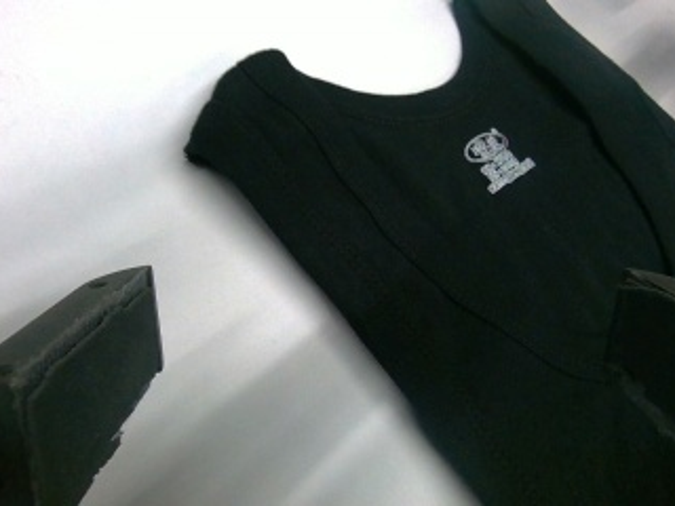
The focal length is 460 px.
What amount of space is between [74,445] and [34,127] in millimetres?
111

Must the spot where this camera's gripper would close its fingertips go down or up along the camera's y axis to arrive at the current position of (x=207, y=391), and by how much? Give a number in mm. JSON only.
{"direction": "down", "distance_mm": 29}

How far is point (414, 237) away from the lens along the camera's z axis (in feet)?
0.512

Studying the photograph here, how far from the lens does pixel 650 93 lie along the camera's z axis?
24.2 centimetres

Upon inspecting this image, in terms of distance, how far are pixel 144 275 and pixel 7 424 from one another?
0.037 meters

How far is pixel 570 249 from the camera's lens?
0.574 feet

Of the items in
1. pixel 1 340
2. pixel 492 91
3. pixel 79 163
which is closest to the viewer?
pixel 1 340

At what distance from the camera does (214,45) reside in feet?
0.553

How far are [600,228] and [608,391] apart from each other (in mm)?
66

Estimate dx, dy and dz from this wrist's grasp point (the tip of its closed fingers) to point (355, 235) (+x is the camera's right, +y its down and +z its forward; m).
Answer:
(-0.005, -0.013, 0.036)

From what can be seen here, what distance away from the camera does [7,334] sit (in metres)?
0.113

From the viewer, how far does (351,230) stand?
5.87 inches

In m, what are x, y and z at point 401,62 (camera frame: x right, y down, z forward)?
(0.028, -0.081, 0.194)

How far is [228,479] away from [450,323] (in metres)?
0.079

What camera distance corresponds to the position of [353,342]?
0.452 feet

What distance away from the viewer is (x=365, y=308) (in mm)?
140

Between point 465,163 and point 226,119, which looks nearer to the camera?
point 226,119

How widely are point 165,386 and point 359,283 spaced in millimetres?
62

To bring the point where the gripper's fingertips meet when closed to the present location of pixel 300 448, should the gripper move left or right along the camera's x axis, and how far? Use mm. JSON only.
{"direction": "left", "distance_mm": 20}

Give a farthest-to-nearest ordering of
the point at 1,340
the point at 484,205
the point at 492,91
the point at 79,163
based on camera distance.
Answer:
the point at 492,91 → the point at 484,205 → the point at 79,163 → the point at 1,340

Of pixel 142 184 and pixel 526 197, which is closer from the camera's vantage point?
pixel 142 184

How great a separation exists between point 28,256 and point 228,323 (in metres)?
0.056

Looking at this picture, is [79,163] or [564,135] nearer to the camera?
[79,163]

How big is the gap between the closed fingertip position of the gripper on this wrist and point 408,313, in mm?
34

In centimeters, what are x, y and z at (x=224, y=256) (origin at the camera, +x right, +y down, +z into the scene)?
(-3.4, 0.1, 13.7)

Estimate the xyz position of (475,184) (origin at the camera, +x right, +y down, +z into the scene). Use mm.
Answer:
(53, -26, 174)

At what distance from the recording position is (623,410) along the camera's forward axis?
0.152 metres
